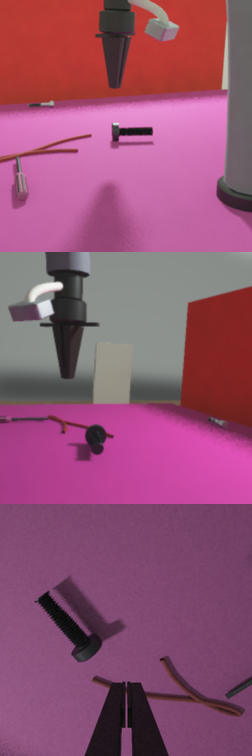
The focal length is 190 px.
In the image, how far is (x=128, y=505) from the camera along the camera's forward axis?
0.17 meters

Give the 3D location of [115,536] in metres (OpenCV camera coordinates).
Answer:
(-0.011, -0.094, 0.186)

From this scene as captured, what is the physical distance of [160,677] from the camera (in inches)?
10.24

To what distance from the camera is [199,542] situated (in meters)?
0.19

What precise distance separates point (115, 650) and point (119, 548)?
122 millimetres

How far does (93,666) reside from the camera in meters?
0.25

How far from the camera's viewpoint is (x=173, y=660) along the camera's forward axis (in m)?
0.25

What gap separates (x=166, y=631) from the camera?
0.23 m

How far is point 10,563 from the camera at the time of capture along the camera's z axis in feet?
0.65

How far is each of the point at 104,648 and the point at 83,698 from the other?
0.311 ft

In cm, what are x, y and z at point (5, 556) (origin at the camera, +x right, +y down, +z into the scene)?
(-12.9, -7.8, 19.5)

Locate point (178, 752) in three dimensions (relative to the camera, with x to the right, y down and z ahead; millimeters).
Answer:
(92, 215, 329)

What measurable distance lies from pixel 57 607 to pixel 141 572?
3.87 inches

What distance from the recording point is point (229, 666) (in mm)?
251

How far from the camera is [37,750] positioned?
333 mm
